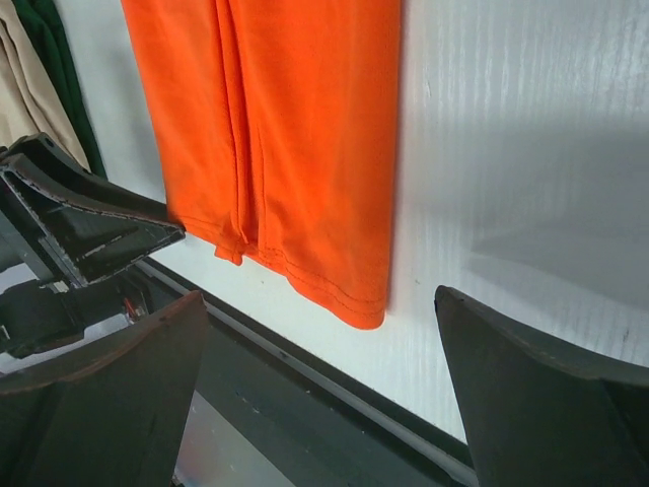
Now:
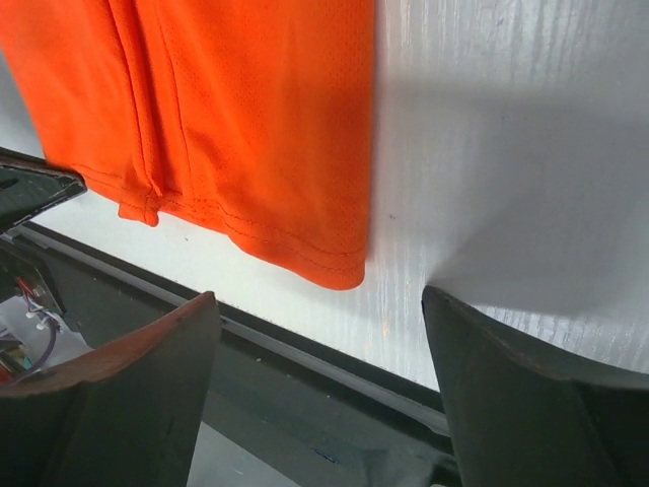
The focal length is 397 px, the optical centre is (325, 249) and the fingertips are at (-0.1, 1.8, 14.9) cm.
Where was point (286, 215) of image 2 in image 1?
[328, 267]
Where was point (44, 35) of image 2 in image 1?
[183, 123]
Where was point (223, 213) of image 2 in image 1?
[285, 260]
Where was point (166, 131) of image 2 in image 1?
[256, 197]
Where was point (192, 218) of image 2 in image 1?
[263, 262]
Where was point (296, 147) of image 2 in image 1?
[340, 219]
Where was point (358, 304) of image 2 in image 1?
[390, 351]
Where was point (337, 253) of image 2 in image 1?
[361, 301]
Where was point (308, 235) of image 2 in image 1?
[343, 285]
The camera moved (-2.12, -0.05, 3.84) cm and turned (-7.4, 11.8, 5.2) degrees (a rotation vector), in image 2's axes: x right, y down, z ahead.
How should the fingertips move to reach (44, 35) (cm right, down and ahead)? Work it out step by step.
Match in image 1: (183, 123)
Lens distortion: small, but the shift is too small to rely on once the turn is undone
Depth by eye: about 18.9 cm
Right of the camera: about -13.6 cm
Down from the camera: about -10.3 cm
From the fingertips = (right, down, depth) - fingertips = (-13.6, -10.3, 18.9) - (-0.1, 1.8, 14.9) = (-13.5, -12.1, 4.0) cm
Between the fingers? no
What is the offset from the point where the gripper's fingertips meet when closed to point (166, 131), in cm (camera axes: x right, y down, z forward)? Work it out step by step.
Match in image 1: (256, 197)
Lens distortion: small, but the shift is too small to rely on once the turn is undone
Depth by eye: about 17.2 cm
Right of the camera = (x - centre x) * depth / focal length = (166 - 325) * 17.2 / 397 = -6.9 cm
Down from the camera = (y - centre y) * depth / focal length = (131 - 249) * 17.2 / 397 = -5.1 cm
From the fingertips = (right, down, depth) - fingertips = (-6.9, -5.1, 17.2) - (-0.1, 1.8, 14.9) = (-6.8, -6.9, 2.3) cm
Between the fingers? no
